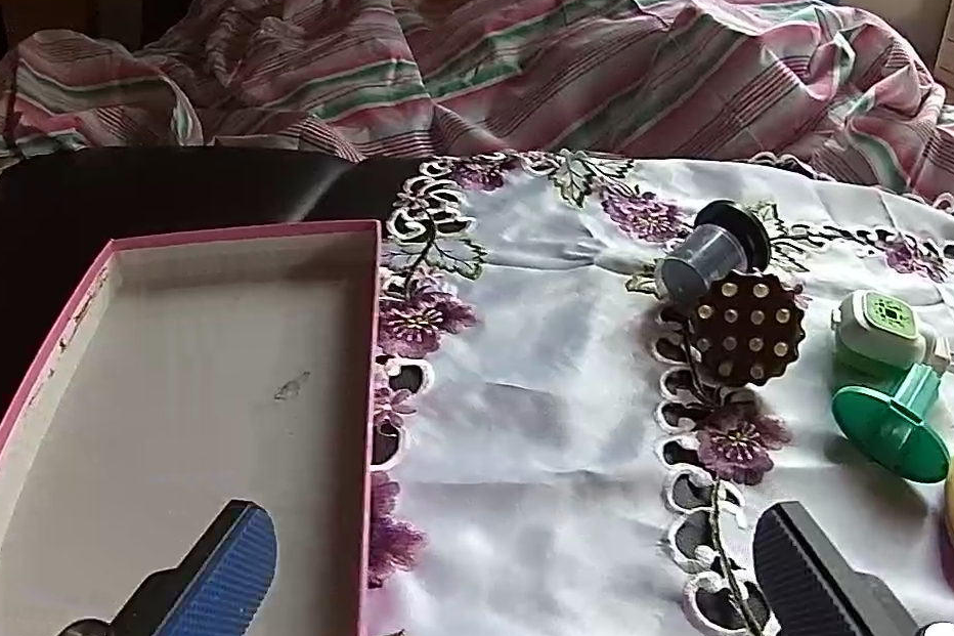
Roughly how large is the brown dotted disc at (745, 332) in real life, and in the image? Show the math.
Physical size: about 5.9 cm
Edges: (742, 273), (749, 383)
Size in pixels = sqrt((749 - 742)^2 + (383 - 273)^2) = 110 px
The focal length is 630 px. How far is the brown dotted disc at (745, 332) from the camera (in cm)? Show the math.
Depth = focal length * physical size / size in pixels = 630 * 5.9 / 110 = 33.8 cm
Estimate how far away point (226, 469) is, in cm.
26.2
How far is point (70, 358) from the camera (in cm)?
29.6
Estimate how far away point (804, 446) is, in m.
0.30
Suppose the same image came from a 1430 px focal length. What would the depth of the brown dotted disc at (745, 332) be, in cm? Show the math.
Depth = focal length * physical size / size in pixels = 1430 * 5.9 / 110 = 76.7 cm
